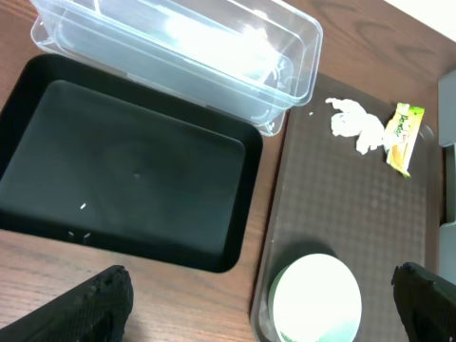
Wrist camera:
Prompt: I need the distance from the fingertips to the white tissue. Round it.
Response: 17 inches

